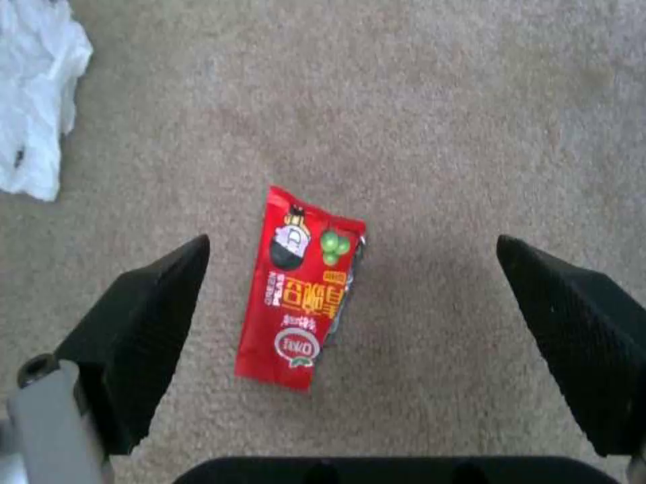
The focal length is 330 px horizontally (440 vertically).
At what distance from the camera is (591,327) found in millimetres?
77

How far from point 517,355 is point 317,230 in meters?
0.119

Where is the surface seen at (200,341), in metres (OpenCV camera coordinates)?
(-0.063, 0.038, 0.167)

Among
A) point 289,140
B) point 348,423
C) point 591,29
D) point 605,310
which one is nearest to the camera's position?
point 605,310

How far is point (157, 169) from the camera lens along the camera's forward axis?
7.64 inches

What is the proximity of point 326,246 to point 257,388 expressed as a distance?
64mm

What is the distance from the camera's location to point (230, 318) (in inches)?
6.75

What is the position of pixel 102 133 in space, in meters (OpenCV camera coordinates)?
(-0.135, -0.050, 0.198)

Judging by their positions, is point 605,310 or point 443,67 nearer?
point 605,310

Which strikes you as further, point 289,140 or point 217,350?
point 289,140

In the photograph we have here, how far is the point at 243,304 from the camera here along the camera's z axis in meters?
0.174

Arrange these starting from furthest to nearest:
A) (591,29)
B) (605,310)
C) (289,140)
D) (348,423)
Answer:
(591,29), (289,140), (348,423), (605,310)

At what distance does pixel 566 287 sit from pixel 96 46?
27.5 centimetres

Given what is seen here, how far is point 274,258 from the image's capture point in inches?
6.53

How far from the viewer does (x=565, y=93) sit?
0.740 feet

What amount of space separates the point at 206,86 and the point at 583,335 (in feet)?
0.708

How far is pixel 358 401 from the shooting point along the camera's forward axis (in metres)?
0.163

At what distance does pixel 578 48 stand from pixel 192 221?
11.21 inches

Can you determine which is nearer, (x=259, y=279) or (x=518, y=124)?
(x=259, y=279)

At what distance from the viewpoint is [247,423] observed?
0.516 feet

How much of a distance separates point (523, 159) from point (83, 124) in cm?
27.8

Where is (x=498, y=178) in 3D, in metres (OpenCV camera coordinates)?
(0.111, -0.030, 0.206)

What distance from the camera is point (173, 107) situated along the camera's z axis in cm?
20.7
